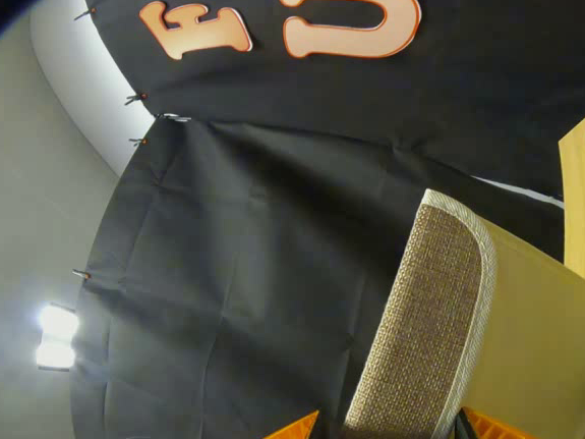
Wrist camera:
**Question:** By what amount is the spot at (192, 183) deeper than the spot at (515, 77)?
**Answer:** about 56.4 cm

**Question:** By what amount is the spot at (327, 118) deeper than the spot at (301, 58)?
**Answer:** about 20.4 cm

**Question:** By what amount is the spot at (148, 83) deeper than the spot at (359, 90)?
**Answer:** about 25.3 cm

**Question:** Please tell me the depth of the spot at (189, 379) as seen from the camera.
**Answer:** about 82.3 cm

**Question:** Estimate the distance that separates the spot at (359, 90) and the spot at (148, 83).
**Answer:** about 79.0 cm

**Question:** need distance the spot at (301, 58) to the spot at (192, 183)
**Answer:** about 57.7 cm

